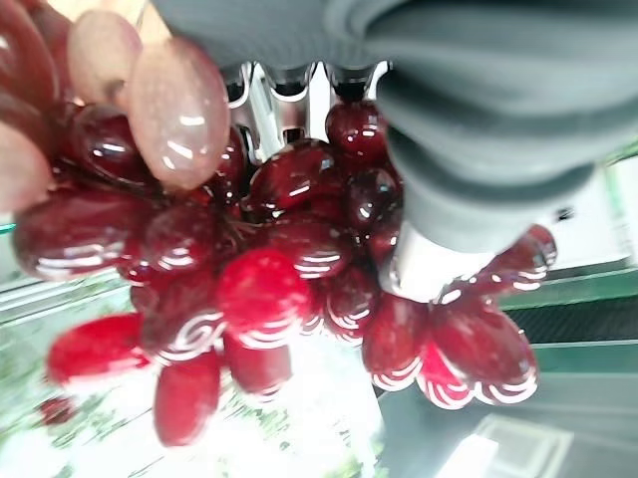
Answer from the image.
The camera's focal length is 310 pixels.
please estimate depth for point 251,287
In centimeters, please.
9.2 cm
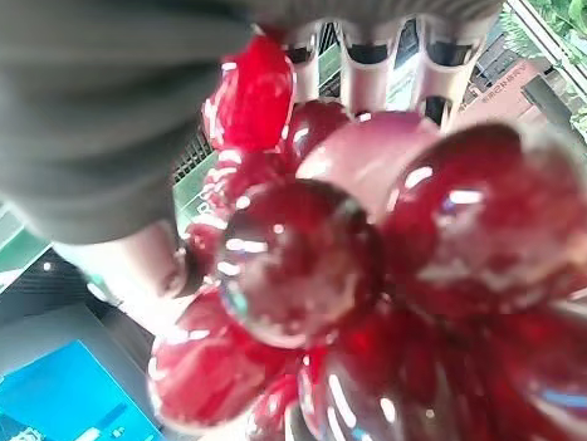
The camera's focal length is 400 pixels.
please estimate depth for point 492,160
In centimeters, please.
6.0 cm
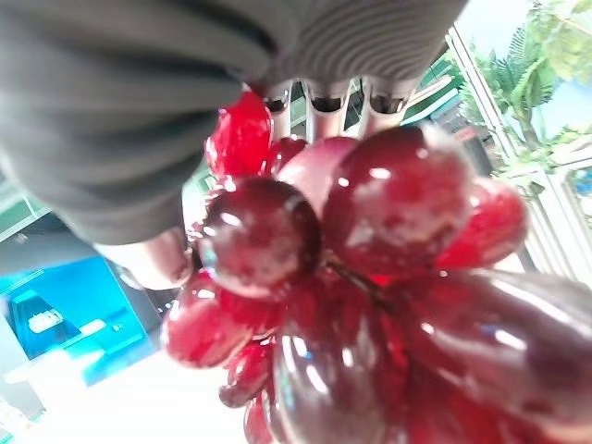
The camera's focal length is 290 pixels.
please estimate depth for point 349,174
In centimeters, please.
6.8 cm
